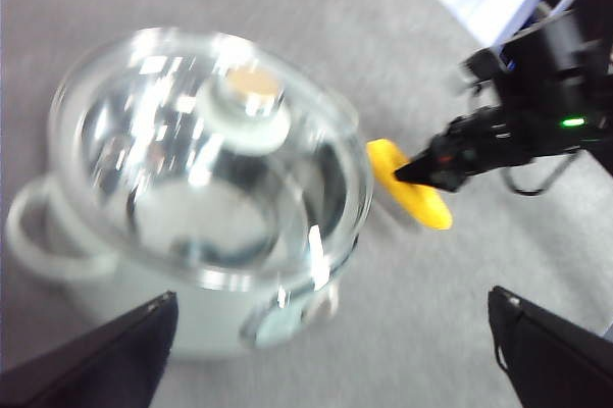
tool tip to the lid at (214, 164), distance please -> ~0.349 m.
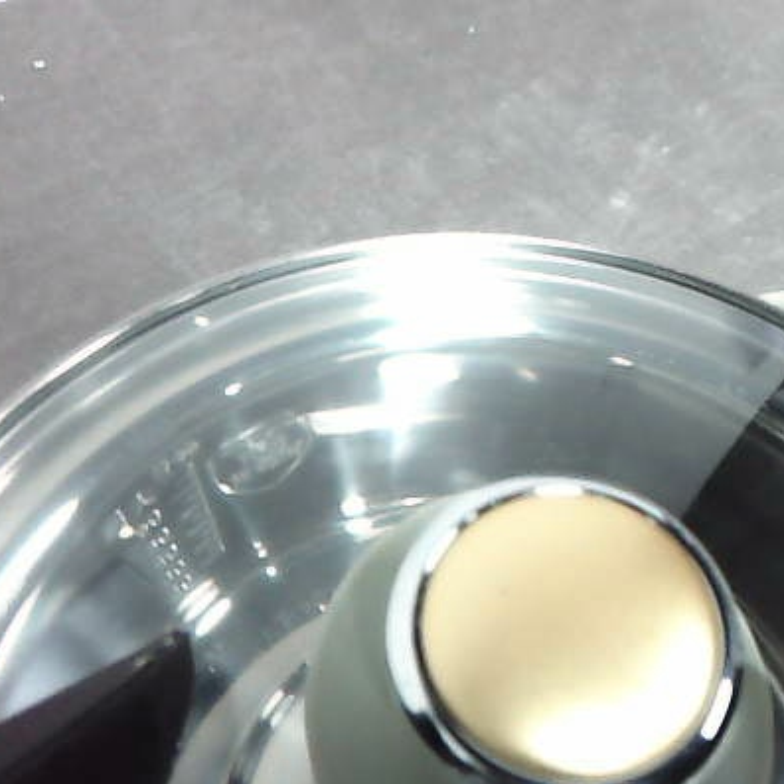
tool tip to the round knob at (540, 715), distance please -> ~0.022 m.
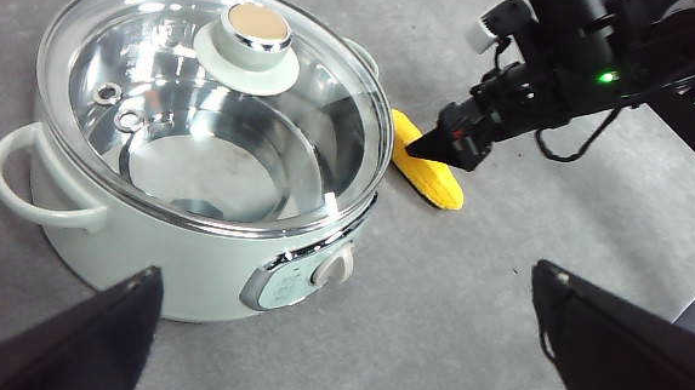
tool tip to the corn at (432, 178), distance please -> ~0.443 m.
